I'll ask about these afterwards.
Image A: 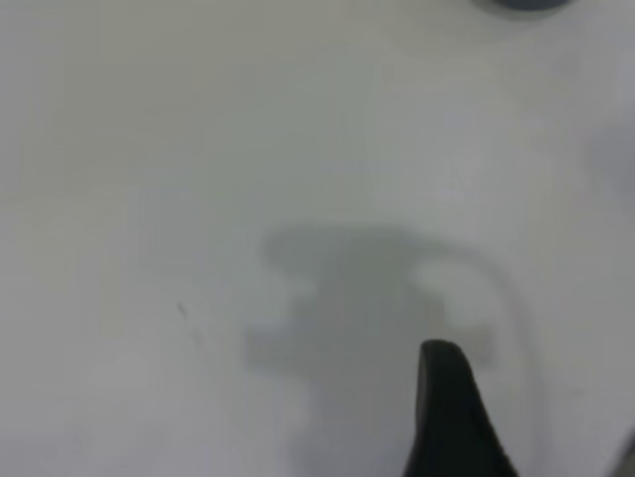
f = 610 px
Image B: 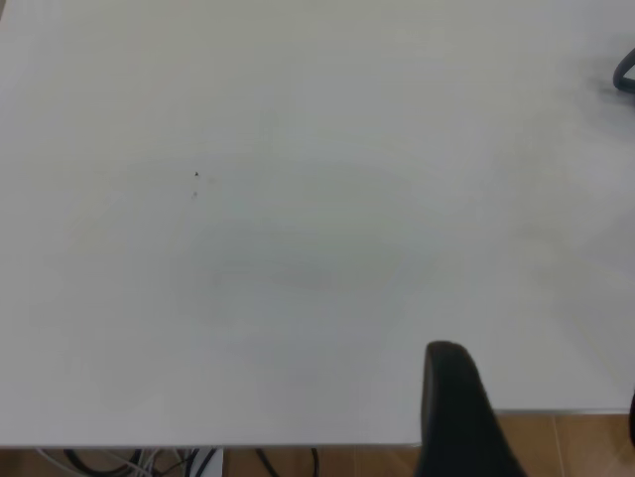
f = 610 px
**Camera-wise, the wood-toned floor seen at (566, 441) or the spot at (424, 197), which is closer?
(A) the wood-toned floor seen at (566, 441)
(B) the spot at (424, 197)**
(B) the spot at (424, 197)

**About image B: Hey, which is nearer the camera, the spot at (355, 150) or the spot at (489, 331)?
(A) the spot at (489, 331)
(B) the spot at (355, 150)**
(A) the spot at (489, 331)

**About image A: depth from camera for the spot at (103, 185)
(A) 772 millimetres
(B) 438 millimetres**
(B) 438 millimetres

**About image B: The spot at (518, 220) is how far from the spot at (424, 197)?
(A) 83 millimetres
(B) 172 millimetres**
(A) 83 millimetres

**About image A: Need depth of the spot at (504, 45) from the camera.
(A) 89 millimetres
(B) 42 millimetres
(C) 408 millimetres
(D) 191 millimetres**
(C) 408 millimetres

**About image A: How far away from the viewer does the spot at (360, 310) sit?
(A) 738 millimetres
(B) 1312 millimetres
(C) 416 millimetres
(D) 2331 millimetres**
(C) 416 millimetres

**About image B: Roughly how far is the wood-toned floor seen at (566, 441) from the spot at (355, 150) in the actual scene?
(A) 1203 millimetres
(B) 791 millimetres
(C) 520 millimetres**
(A) 1203 millimetres

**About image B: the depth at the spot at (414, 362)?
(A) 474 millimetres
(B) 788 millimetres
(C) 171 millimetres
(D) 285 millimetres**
(A) 474 millimetres

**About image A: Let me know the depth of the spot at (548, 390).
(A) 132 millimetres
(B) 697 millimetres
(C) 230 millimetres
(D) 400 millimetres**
(D) 400 millimetres

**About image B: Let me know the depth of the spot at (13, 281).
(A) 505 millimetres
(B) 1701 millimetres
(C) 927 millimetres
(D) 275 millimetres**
(A) 505 millimetres

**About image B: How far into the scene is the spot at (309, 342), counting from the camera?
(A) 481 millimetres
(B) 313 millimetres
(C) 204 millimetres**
(A) 481 millimetres

